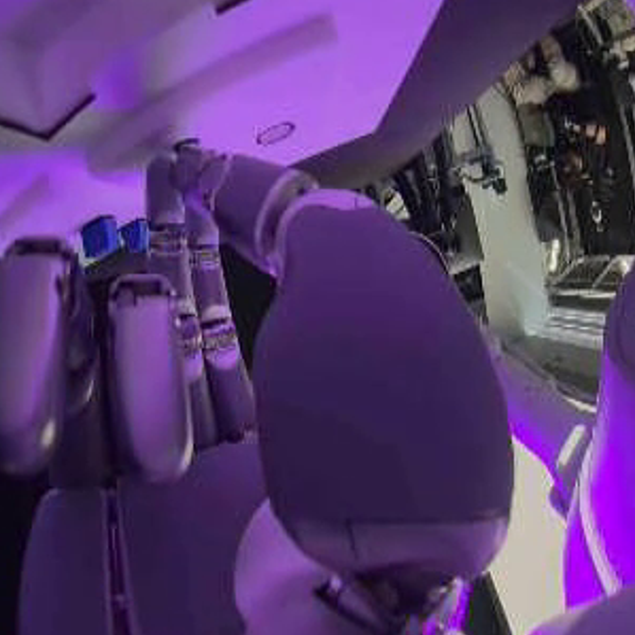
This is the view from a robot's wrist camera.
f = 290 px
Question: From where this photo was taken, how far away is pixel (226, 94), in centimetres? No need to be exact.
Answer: It's roughly 9 centimetres from the lens.

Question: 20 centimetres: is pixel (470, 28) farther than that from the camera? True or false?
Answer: false

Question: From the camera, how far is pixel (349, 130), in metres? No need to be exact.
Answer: Somewhere near 0.21 metres.

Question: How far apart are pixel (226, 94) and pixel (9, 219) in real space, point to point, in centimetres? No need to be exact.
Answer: Around 12 centimetres, point to point.

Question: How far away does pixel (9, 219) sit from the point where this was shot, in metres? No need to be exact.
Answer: Maybe 0.08 metres.

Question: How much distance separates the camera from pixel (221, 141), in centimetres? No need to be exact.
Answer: Estimated at 12 centimetres.

